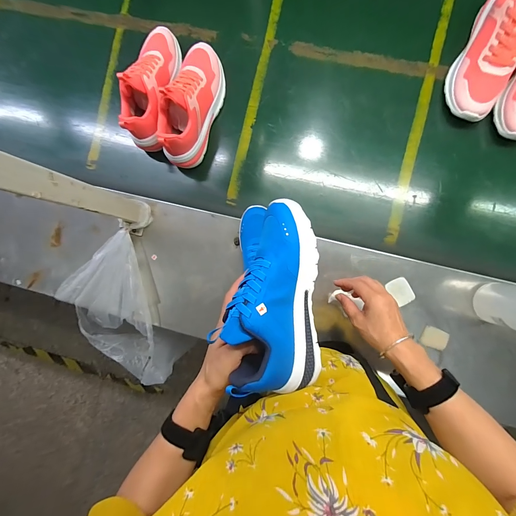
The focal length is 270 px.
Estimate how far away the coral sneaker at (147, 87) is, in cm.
57.4
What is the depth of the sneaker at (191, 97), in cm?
56.3
